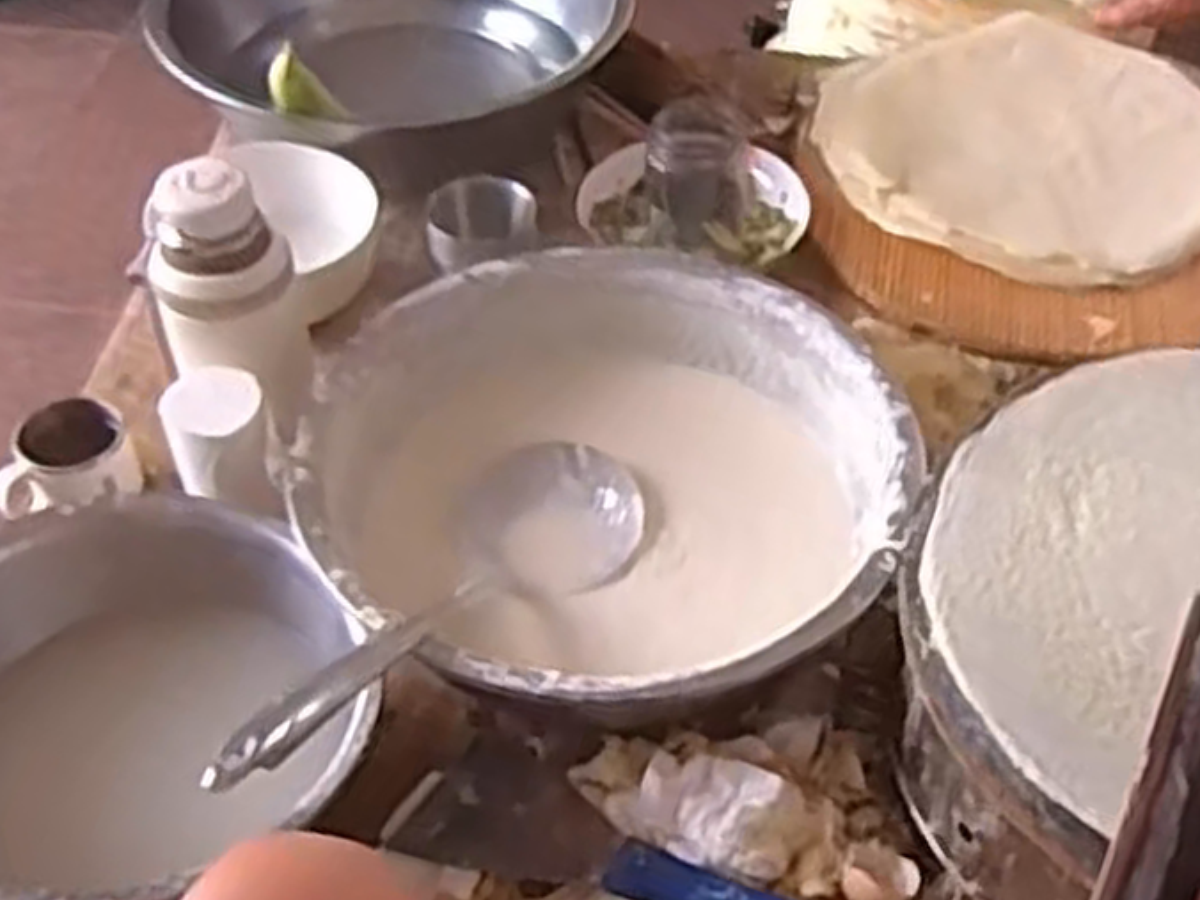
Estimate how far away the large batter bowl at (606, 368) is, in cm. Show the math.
Edge pixels: (287, 479), (928, 479)
Actual size ≈ 39.0 cm
Size in the image = 928 - 287 = 641 px
Focal length ≈ 1410 px
Distance = focal length * actual size / size in the image = 1410 * 39.0 / 641 = 85.8 cm
